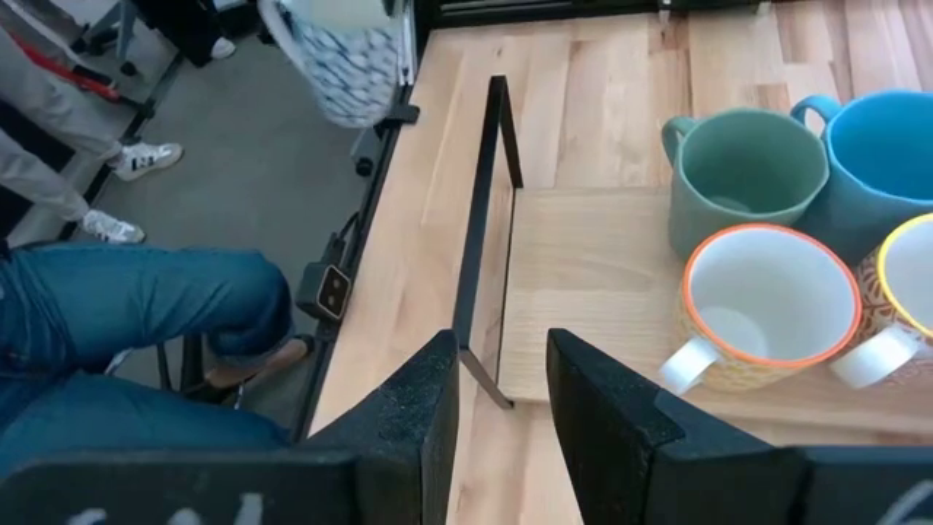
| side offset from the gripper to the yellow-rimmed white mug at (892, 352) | right 20.9 cm |
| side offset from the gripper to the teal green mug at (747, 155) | right 19.5 cm |
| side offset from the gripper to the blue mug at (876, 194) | right 23.5 cm |
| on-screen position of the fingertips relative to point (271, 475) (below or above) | above |
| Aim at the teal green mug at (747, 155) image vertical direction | up |
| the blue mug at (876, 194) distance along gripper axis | 17.9 cm |
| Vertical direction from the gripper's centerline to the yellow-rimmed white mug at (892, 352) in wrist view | down |
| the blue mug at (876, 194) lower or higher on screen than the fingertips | higher |
